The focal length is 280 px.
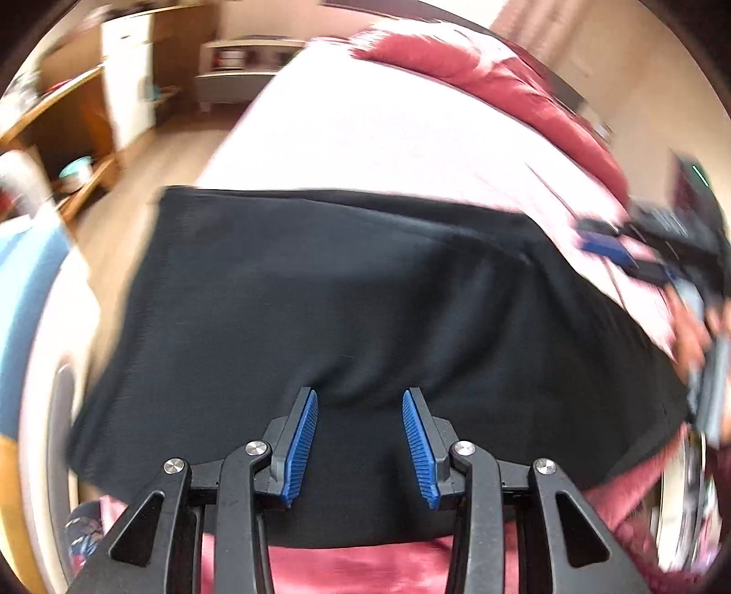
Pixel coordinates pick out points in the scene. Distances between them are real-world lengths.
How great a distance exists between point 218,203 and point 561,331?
296 millimetres

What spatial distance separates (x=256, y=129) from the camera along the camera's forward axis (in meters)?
0.277

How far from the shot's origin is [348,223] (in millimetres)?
185

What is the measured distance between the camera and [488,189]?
0.307 metres

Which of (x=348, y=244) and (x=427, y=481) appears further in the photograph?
(x=348, y=244)

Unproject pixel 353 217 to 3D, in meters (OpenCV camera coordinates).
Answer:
(-0.004, -0.070, 0.188)

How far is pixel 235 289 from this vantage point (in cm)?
14.9

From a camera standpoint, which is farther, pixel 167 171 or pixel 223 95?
pixel 223 95

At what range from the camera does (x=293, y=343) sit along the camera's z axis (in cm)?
14.2

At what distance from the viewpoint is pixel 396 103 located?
0.402m

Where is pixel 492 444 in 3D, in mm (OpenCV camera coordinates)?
(80, 77, 145)

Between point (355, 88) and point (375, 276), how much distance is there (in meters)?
0.485

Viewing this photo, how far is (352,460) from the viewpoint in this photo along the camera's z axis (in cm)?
12.5

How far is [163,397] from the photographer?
11.3 cm

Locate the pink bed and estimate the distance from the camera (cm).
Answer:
[389,136], 31.1 cm

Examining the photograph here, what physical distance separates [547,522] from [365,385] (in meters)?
0.109

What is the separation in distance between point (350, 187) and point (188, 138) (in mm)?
1264

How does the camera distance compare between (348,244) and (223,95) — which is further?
(223,95)
